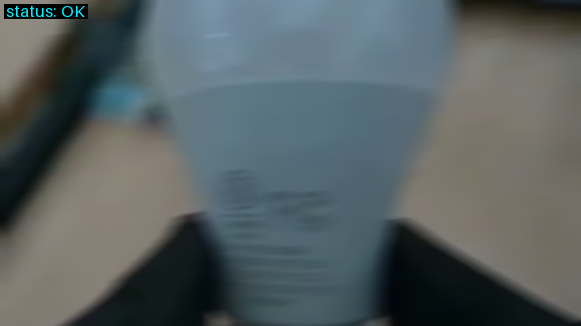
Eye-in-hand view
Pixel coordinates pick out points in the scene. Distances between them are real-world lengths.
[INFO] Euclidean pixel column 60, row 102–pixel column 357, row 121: 32.6cm
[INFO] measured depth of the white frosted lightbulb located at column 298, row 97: 8.1cm
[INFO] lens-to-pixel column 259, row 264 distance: 8.9cm
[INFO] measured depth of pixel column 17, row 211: 32.3cm
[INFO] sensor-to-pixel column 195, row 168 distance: 9.3cm
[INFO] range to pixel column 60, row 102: 35.9cm
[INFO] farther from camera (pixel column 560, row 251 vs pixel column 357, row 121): Pixel column 560, row 251
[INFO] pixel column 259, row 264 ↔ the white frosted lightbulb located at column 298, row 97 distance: 2.9cm
